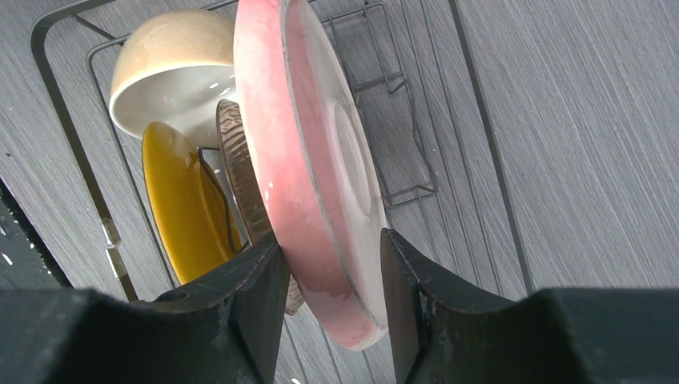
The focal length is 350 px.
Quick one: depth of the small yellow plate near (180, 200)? 18.8 cm
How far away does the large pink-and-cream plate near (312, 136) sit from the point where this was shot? 12.4 cm
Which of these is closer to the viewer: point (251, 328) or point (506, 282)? point (251, 328)
